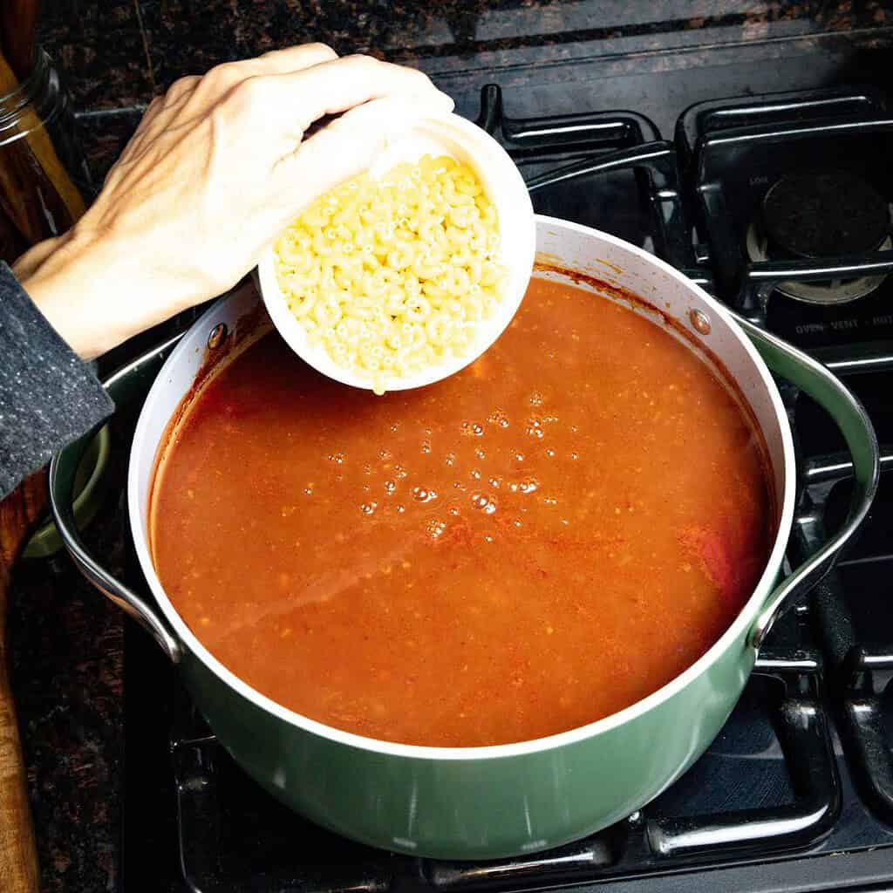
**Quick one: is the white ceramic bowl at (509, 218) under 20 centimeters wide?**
yes

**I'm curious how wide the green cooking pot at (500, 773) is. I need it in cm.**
26.1 centimeters

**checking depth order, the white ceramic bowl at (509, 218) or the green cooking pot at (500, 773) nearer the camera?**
the green cooking pot

